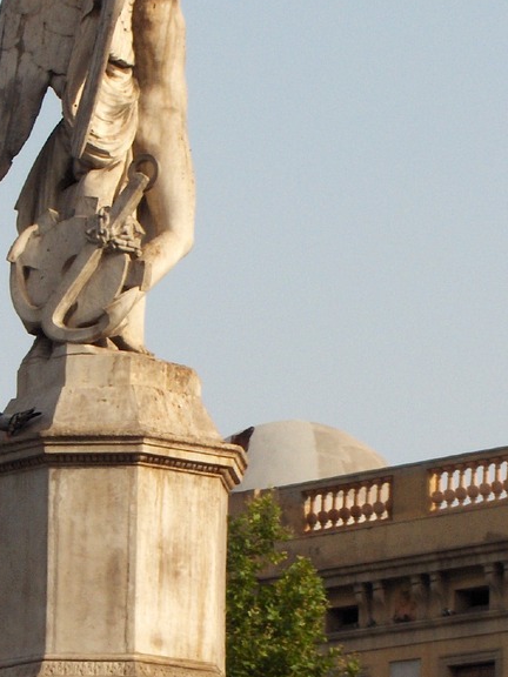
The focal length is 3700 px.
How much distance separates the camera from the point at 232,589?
152ft

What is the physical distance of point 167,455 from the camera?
22.7 meters

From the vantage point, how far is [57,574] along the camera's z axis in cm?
2254

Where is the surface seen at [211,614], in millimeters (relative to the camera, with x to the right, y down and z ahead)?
(-265, 1703, 22810)

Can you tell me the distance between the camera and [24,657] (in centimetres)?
2247

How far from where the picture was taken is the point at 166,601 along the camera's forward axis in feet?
74.1

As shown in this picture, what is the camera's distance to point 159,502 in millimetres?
22706

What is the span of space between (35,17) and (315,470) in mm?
41730

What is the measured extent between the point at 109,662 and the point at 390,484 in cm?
3934

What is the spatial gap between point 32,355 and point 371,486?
3843cm

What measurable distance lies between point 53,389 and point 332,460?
4362 cm

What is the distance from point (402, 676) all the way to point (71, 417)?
3847 centimetres

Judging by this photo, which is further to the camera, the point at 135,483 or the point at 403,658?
the point at 403,658

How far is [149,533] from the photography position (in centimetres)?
2264

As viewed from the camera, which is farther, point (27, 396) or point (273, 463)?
point (273, 463)

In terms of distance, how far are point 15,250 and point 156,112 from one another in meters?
1.30

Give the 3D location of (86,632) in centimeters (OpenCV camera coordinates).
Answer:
(-102, 179, 2239)

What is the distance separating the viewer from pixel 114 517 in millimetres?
22635

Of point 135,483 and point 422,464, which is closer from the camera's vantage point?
point 135,483

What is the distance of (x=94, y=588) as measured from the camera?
22.5 metres

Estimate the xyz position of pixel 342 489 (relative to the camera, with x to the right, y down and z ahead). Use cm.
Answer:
(149, 254, 6214)
